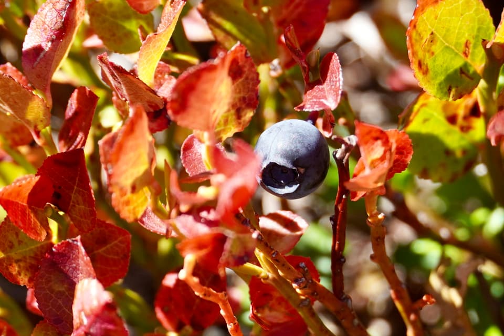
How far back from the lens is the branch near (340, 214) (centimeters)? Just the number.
9.4

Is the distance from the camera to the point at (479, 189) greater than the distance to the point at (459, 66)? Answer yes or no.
Yes.

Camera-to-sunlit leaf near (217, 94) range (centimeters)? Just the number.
7.8

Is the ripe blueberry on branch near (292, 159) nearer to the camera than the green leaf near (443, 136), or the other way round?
ripe blueberry on branch

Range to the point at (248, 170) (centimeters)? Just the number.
7.4

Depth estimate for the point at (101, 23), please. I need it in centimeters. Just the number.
10.6

